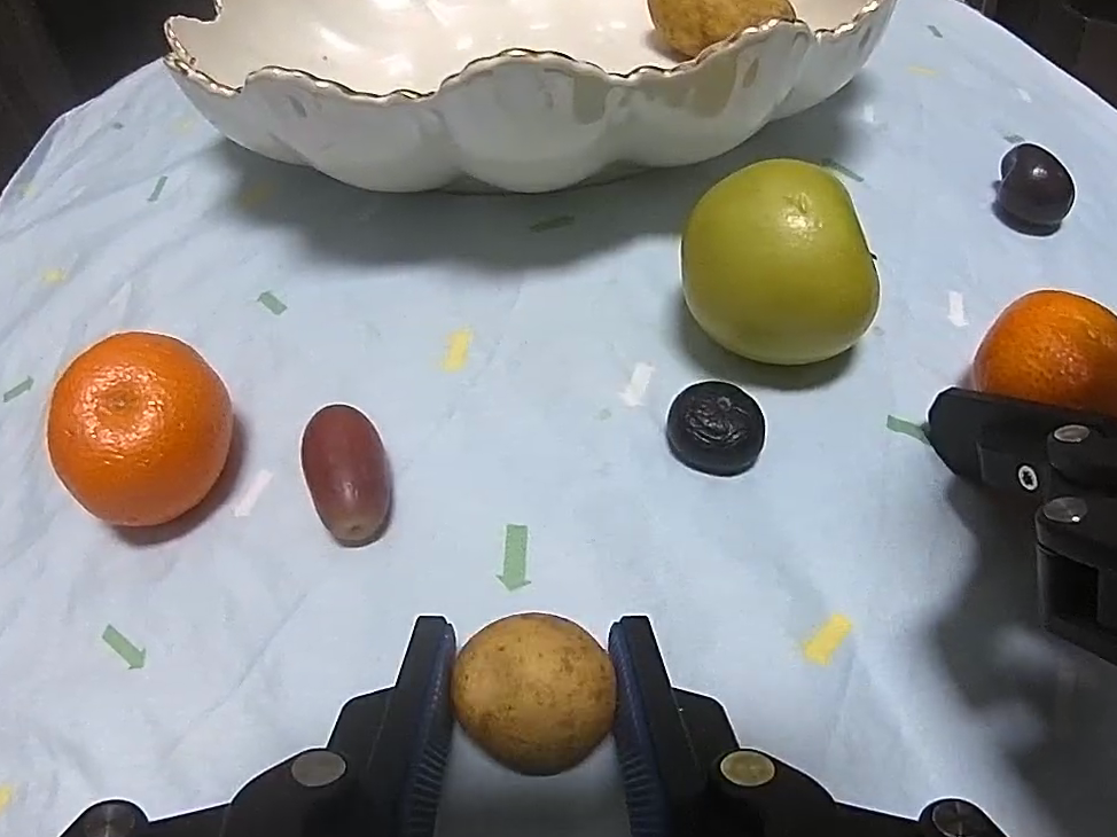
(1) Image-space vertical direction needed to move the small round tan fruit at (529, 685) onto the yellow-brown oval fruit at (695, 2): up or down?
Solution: Up
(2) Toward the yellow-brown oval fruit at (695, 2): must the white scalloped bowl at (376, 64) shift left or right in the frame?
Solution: Right
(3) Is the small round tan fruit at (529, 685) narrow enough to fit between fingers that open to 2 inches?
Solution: Yep
